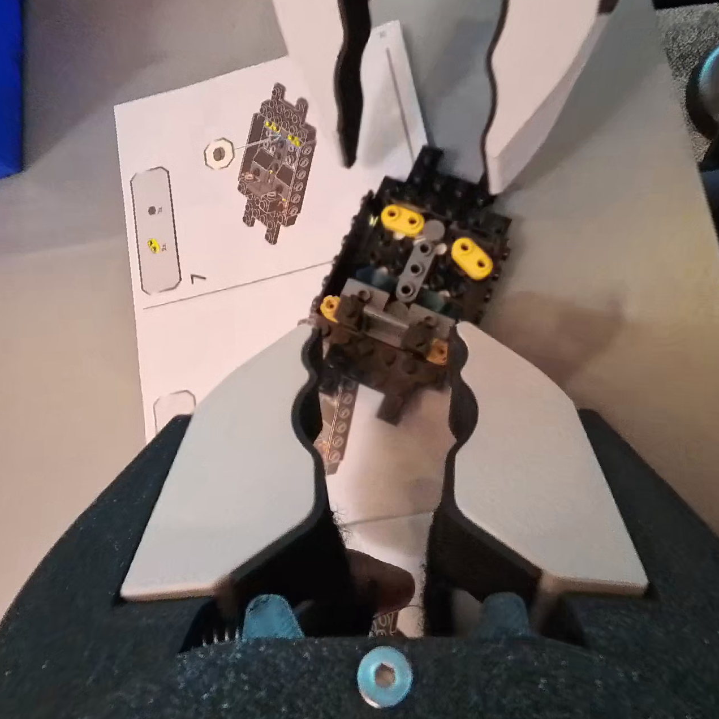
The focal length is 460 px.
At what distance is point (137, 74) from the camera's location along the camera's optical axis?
0.698 ft

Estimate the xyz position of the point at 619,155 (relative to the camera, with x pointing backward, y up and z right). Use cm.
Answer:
(-16.0, 7.4, 9.5)

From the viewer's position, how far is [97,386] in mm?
191

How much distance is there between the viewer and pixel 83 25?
0.737 ft

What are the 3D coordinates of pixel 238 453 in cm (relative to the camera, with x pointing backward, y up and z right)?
(-8.6, -1.7, -2.2)

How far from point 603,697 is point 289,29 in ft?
0.53

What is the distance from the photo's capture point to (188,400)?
0.590 ft

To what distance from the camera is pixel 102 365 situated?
192 mm

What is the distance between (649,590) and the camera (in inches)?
2.32

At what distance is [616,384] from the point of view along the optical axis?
0.15 m

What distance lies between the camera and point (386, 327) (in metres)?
0.15

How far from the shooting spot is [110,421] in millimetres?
187

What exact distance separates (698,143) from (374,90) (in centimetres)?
97.4

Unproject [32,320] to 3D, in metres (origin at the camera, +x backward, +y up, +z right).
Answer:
(-0.203, 0.017, -0.138)
